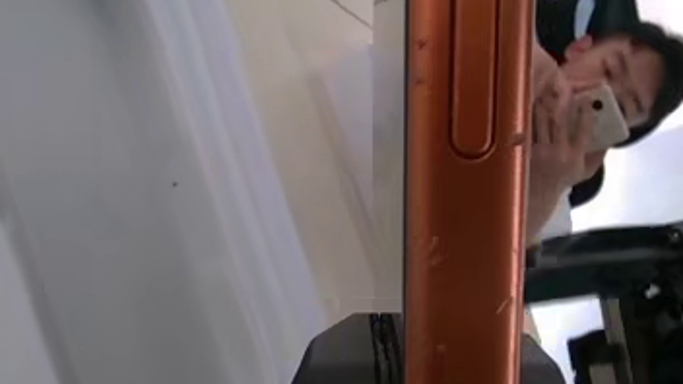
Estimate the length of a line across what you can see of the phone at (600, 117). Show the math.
Real span ~ 7.7 cm
Edge pixels: (590, 89), (611, 145)
Apparent span = sqrt((611 - 590)**2 + (145 - 89)**2) = 60 px
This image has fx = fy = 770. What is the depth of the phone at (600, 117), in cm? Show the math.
Depth = focal length * real span / apparent span = 770 * 7.7 / 60 = 98.8 cm
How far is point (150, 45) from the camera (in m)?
0.187
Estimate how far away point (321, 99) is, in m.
0.317
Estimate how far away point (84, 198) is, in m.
0.148
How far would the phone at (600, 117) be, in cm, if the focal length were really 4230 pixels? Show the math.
Depth = focal length * real span / apparent span = 4230 * 7.7 / 60 = 542.9 cm
